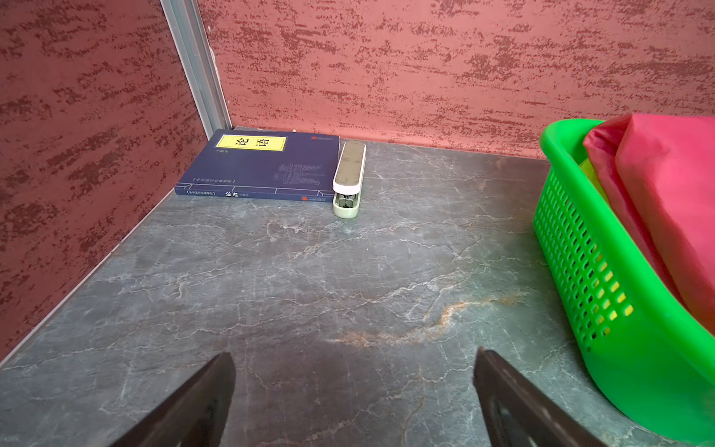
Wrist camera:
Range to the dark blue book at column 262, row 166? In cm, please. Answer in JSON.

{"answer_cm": 32.5}

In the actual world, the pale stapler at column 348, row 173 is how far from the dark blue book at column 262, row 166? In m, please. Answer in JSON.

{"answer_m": 0.127}

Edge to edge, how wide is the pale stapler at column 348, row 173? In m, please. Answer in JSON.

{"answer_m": 0.030}

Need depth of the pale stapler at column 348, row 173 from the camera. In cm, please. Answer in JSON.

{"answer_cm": 27.0}

